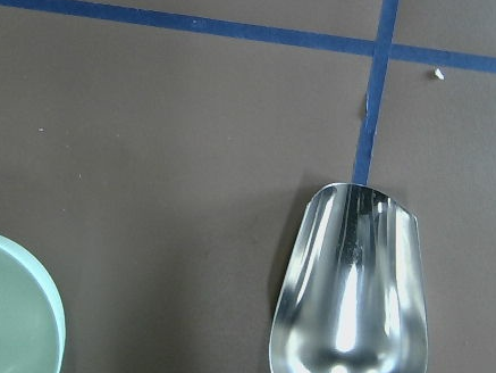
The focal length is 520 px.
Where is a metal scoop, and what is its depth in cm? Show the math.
Position in the image: (347, 316)
Opposite edges: (277, 300), (425, 300)
Size in the image = 425 - 277 = 148 px
Real size ~ 9.4 cm
Depth = focal length * real size / size in the image = 520 * 9.4 / 148 = 33.0 cm
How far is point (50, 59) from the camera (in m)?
0.346
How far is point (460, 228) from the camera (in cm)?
34.6
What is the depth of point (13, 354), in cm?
35.3
